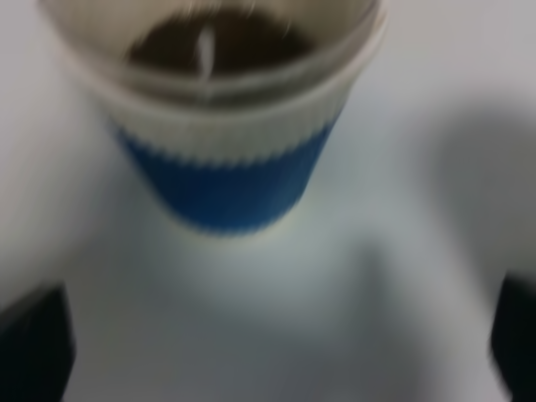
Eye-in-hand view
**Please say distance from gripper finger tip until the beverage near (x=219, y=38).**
95 millimeters

